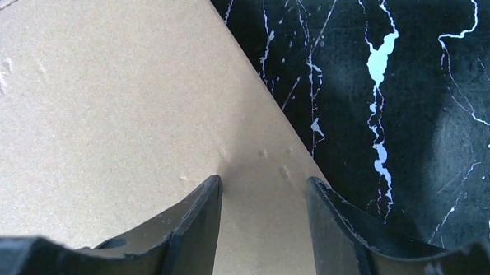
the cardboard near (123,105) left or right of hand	Left
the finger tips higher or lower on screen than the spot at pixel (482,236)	Higher
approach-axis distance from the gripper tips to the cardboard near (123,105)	3 centimetres
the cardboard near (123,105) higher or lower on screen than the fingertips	Higher
